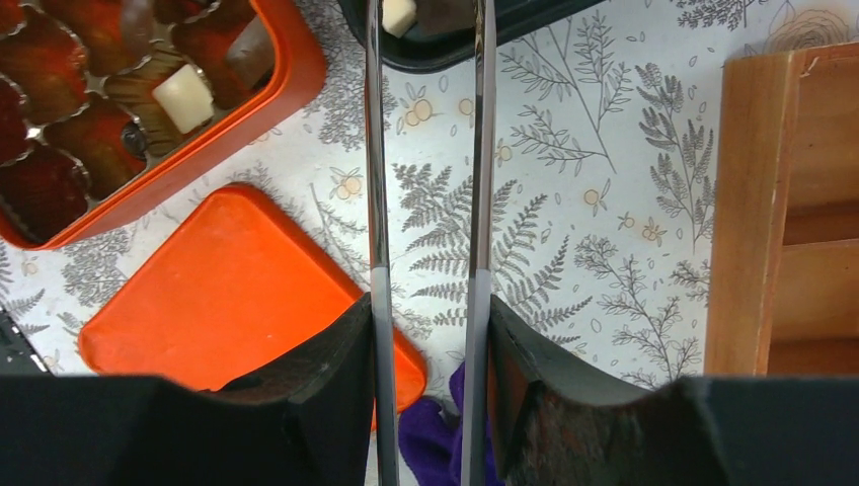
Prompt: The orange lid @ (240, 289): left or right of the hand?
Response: I'd say left.

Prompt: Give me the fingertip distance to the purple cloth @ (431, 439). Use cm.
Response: The fingertips are 18 centimeters from the purple cloth @ (431, 439).

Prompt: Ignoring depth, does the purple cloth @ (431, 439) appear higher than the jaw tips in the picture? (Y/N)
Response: N.

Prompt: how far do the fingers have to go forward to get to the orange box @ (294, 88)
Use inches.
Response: About 4 inches along the axis.

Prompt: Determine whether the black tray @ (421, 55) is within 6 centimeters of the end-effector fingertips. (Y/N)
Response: N

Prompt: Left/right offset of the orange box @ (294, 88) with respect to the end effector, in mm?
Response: That's 66 millimeters left.

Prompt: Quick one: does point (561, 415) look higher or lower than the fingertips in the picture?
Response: In the picture, point (561, 415) appears lower than the fingertips.

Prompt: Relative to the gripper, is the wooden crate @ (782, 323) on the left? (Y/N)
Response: N

